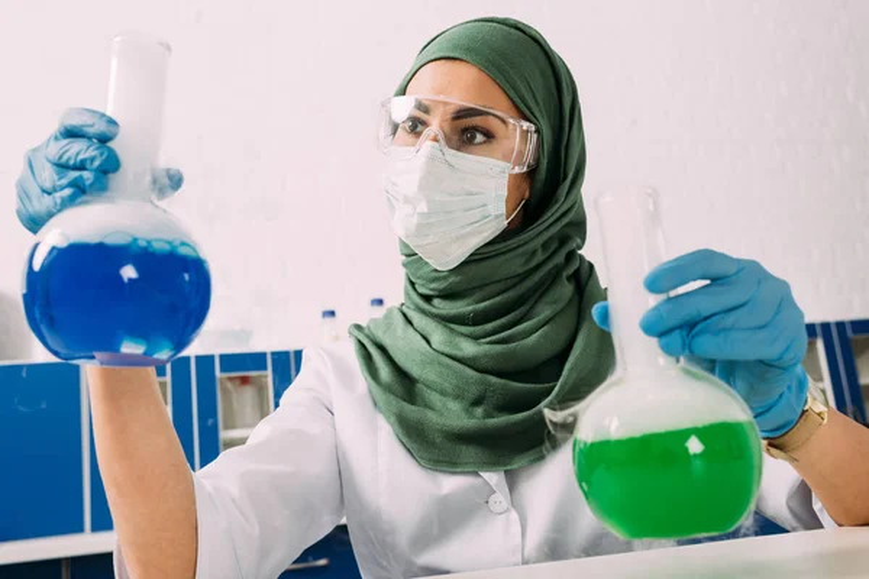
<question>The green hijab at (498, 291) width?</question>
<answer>The green hijab at (498, 291) has a width of 205 mm.</answer>
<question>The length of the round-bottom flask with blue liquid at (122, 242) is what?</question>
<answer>At its longest, the round-bottom flask with blue liquid at (122, 242) measures roughly 216 mm.</answer>
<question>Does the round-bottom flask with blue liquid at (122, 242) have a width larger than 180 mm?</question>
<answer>Nope.</answer>
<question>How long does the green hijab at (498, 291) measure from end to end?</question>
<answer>The physical length of the green hijab at (498, 291) comes to roughly 466 mm.</answer>
